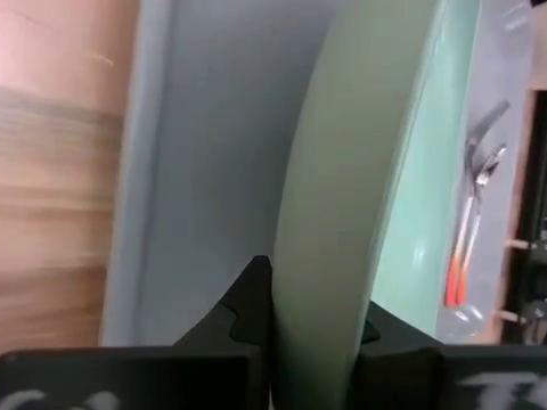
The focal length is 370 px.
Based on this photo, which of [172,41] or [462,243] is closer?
[172,41]

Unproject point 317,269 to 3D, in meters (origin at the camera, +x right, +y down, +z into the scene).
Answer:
(0.007, 0.011, 0.062)

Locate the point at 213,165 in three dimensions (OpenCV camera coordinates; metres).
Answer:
(-0.026, -0.017, 0.159)

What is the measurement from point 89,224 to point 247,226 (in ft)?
0.24

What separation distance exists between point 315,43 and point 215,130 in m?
0.08

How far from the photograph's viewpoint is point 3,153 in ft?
0.34

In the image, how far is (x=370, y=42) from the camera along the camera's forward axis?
0.203 ft

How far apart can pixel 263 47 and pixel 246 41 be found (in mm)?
10

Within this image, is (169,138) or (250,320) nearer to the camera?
(250,320)

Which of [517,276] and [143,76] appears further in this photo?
[517,276]

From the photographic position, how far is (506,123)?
0.42m

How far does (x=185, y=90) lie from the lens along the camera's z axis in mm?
147

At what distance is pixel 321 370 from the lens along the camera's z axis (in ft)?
0.20

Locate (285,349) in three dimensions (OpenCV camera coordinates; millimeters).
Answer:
(2, 27, 68)

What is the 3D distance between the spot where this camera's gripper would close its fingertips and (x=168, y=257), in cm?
5.8

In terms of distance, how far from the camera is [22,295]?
10.9cm

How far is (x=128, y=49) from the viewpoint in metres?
0.13

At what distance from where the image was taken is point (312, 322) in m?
0.06

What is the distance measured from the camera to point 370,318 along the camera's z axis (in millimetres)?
69

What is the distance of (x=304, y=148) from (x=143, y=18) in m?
0.10

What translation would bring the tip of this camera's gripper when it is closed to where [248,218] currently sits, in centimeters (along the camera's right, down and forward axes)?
(-1.4, -1.4, 6.6)

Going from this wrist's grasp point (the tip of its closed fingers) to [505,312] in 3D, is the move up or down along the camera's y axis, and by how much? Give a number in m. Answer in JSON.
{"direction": "down", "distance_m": 0.140}

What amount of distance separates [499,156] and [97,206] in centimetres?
42.5

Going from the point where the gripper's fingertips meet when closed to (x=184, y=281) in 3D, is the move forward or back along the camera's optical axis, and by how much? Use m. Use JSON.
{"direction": "forward", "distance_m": 0.043}

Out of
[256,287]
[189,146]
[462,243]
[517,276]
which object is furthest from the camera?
[517,276]

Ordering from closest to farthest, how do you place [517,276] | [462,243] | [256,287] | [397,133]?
[397,133] → [256,287] → [462,243] → [517,276]
